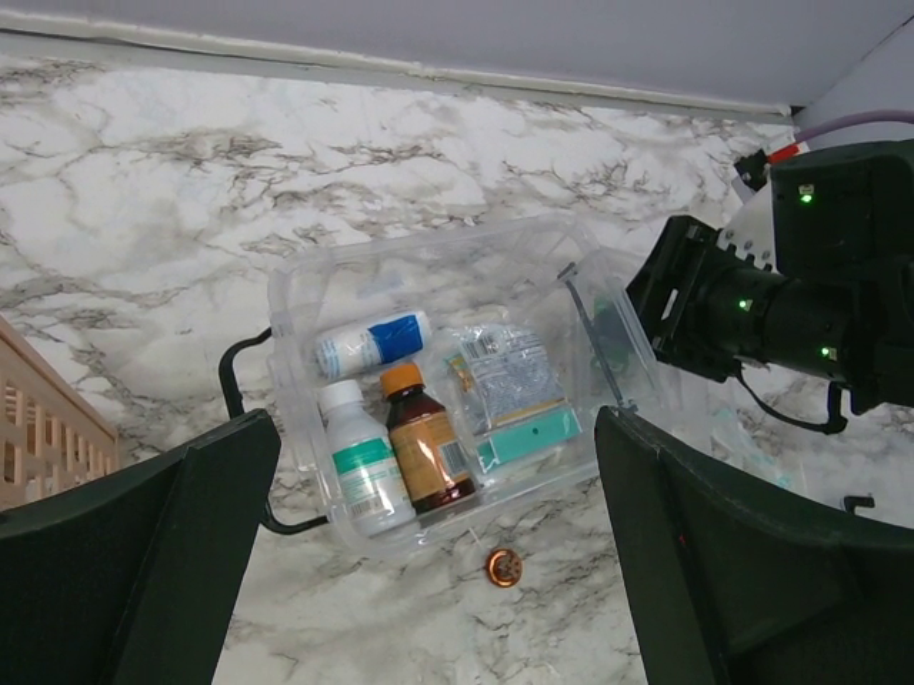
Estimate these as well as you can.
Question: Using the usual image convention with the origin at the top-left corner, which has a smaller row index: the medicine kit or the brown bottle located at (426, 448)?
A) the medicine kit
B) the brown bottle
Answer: A

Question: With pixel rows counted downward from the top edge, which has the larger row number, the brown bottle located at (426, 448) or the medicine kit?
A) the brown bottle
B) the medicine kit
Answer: A

